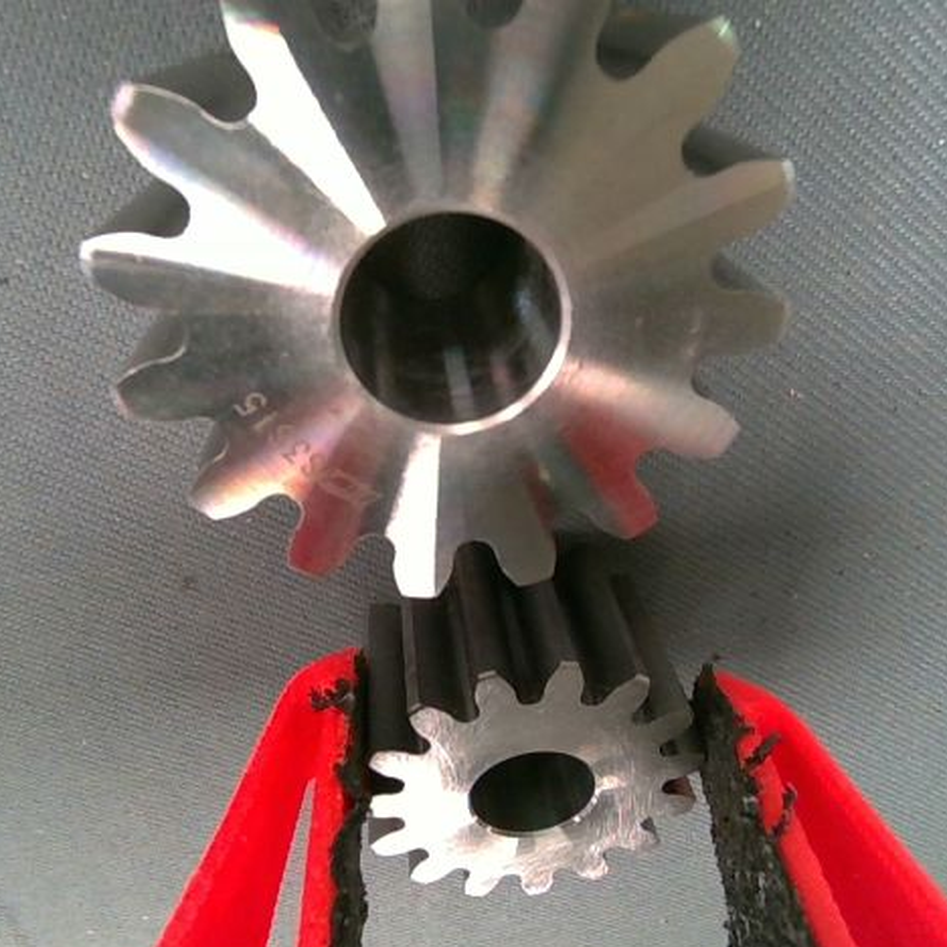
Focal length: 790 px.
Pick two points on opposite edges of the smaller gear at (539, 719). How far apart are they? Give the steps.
Physical span ~ 3.5 cm
Edges: (368, 723), (690, 716)
Span in the image = sqrt((690 - 368)**2 + (723 - 716)**2) = 322 px
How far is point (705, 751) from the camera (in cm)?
9.0
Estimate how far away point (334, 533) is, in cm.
6.7
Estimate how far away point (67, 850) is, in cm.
13.4
